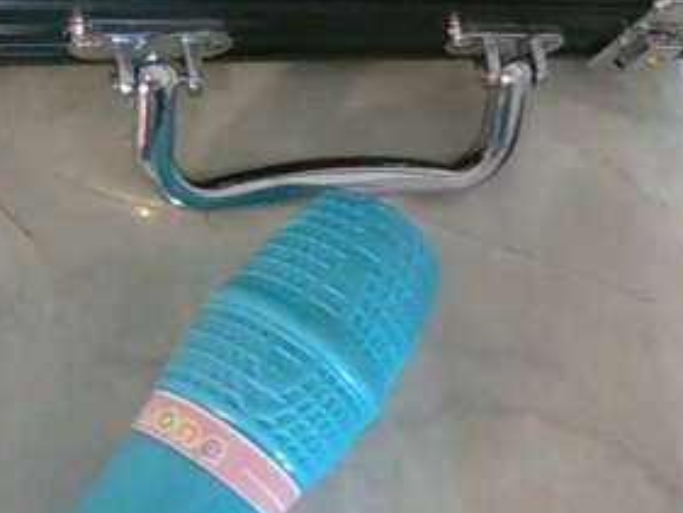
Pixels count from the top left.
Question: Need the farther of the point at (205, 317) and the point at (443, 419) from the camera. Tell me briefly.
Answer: It's the point at (443, 419).

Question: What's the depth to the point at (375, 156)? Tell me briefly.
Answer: Maybe 26.3 centimetres.

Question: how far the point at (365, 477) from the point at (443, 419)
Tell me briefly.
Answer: Somewhere around 2.6 centimetres.

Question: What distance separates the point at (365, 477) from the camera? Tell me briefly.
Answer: The camera is 23.8 centimetres from the point at (365, 477).

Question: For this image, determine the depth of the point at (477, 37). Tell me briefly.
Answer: Its depth is about 24.9 centimetres.

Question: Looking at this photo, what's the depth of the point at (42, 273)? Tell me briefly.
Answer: 22.7 centimetres from the camera.

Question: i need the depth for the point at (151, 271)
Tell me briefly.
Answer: 23.5 centimetres, roughly.

